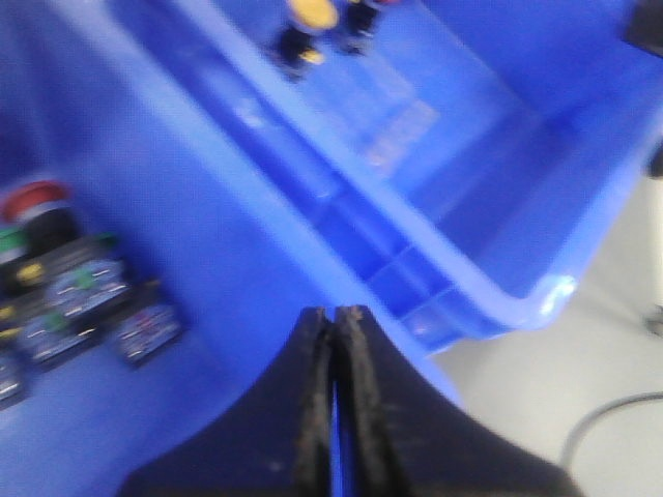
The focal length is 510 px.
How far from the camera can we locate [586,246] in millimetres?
269

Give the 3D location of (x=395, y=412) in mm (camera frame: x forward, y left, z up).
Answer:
(76, -9, -28)

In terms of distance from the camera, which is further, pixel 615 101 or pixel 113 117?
pixel 615 101

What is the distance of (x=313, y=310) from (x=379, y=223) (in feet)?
0.415

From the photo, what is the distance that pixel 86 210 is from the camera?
1.084 feet

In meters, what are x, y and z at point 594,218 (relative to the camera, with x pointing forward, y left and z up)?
(0.285, -0.145, 0.004)

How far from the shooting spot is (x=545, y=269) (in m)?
0.256

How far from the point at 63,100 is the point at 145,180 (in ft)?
0.206

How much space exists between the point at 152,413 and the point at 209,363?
0.138ft

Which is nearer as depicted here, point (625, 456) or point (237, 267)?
point (237, 267)

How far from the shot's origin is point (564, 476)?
2.37 inches

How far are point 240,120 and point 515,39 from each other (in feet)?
1.425

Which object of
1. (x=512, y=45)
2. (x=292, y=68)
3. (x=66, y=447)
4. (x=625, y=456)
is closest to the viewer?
(x=66, y=447)

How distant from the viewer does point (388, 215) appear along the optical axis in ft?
0.767

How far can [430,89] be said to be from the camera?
558 millimetres

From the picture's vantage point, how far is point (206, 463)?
62 millimetres

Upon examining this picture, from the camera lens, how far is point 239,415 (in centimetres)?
7.7

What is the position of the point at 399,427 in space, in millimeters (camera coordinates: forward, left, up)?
(72, -9, -29)

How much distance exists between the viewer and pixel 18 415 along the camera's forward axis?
0.275 meters

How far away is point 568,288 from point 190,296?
8.04 inches

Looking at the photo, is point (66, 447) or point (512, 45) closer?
point (66, 447)

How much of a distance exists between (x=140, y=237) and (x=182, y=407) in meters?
0.103

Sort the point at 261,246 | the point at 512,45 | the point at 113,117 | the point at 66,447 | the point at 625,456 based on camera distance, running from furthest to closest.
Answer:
1. the point at 625,456
2. the point at 512,45
3. the point at 66,447
4. the point at 113,117
5. the point at 261,246
